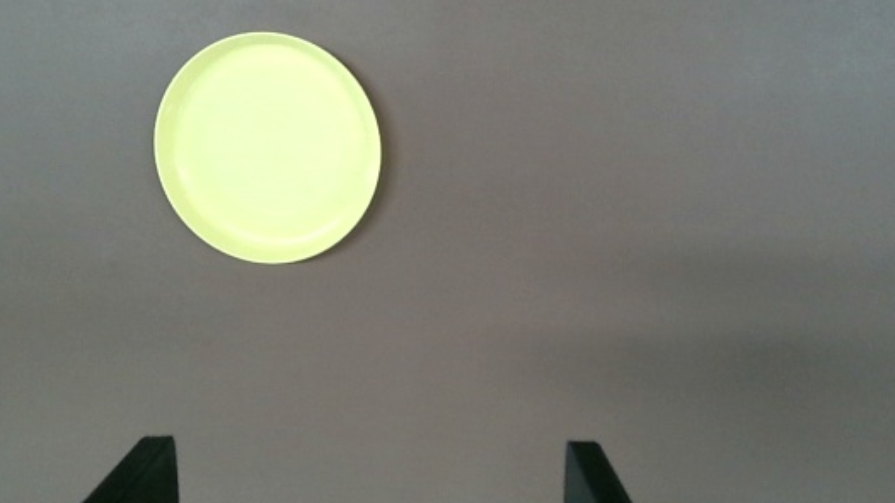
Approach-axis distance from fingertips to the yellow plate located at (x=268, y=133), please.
38.9 cm

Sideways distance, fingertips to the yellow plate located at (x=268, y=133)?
left: 11.1 cm

